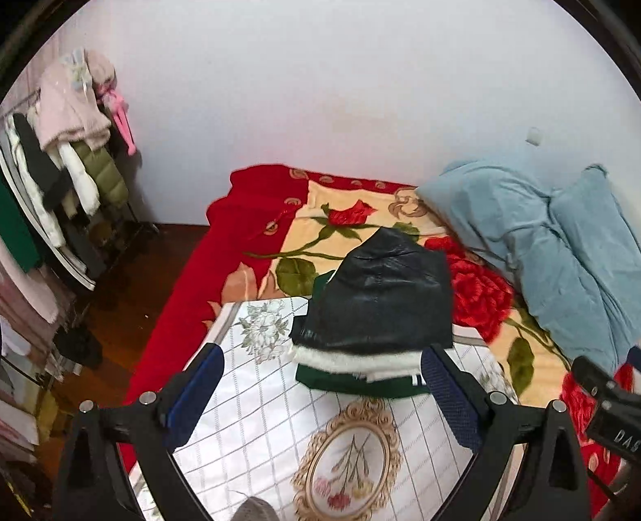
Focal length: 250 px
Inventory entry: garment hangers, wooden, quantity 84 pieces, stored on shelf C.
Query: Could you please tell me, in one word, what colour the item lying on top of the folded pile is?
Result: Black
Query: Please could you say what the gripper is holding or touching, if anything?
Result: The gripper does not appear to be holding anything, as its jaws are open.
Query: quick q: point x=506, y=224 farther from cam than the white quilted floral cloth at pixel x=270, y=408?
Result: yes
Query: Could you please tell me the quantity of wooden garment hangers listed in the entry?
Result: 84 pieces
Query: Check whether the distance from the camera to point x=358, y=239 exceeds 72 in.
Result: no
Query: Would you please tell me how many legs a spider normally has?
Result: A spider normally has eight legs.
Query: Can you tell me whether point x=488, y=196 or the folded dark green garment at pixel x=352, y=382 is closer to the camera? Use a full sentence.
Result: Comparing point x=488, y=196 and the folded dark green garment at pixel x=352, y=382, the smaller distance from the camera belongs to the folded dark green garment at pixel x=352, y=382.
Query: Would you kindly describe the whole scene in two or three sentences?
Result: A small stack of folded clothes sits on a white cloth with a diamond grid and a floral medallion, spread over a red and yellow rose-patterned cover. Light blue bedding is bunched up on the right against a pale wall, and a rack crowded with clothes stands on the left above a brown floor. Black gripper parts are visible along the lower part of the picture.
